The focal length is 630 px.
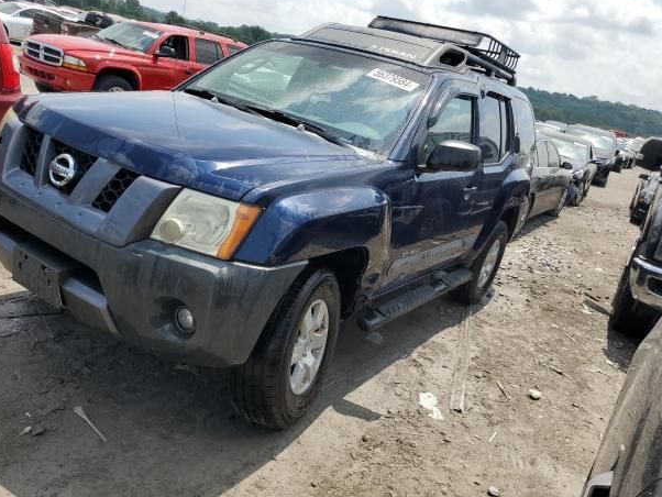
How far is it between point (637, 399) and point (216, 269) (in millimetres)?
1522

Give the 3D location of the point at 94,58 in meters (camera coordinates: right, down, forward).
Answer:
(-3.69, -2.95, 9.81)

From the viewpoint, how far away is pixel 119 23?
1189cm

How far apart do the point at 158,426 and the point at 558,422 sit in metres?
2.42

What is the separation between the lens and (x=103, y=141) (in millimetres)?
2616

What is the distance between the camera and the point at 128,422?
2920mm

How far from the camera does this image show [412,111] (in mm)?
3624

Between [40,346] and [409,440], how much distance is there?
2.02 meters

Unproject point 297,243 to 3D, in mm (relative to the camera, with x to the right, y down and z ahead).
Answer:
(-137, -20, 2570)

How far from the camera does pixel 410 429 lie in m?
3.43

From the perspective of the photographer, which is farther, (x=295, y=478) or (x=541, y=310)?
(x=541, y=310)

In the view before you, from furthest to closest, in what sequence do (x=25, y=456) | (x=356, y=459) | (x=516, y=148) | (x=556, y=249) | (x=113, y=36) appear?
(x=113, y=36) → (x=556, y=249) → (x=516, y=148) → (x=356, y=459) → (x=25, y=456)

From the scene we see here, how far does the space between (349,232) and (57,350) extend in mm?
1727

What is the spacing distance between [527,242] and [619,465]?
7.70 m

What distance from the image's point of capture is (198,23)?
13205 mm

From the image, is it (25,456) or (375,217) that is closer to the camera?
(25,456)

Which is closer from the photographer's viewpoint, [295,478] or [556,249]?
[295,478]

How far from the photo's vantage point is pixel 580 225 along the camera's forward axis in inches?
451

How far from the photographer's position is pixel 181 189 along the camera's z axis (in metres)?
2.44

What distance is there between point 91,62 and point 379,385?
26.6 ft

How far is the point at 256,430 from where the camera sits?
3.07m

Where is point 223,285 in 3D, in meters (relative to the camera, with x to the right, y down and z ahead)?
(-0.40, 0.14, 2.36)

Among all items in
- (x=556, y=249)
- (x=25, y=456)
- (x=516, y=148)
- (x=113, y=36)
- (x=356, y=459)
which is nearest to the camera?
(x=25, y=456)
